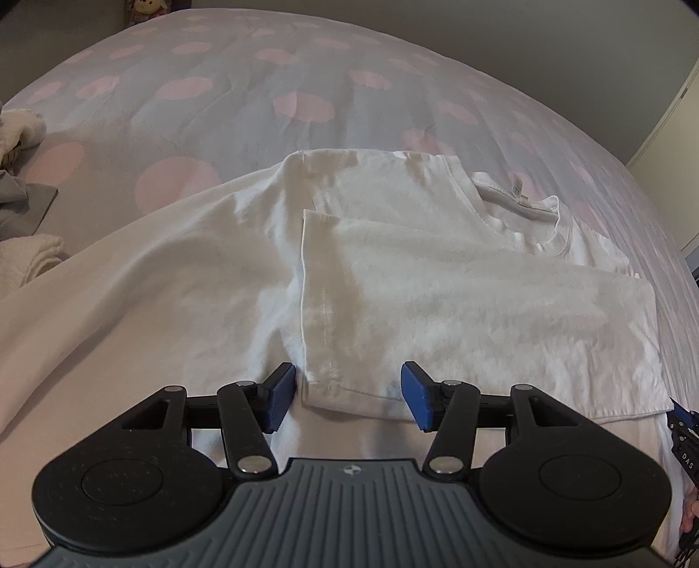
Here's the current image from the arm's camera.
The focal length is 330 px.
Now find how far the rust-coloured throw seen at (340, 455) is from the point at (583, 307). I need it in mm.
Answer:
The camera can't see the rust-coloured throw from here.
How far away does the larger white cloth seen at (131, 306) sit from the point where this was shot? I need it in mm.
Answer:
157 mm
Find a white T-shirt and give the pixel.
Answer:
(459, 297)
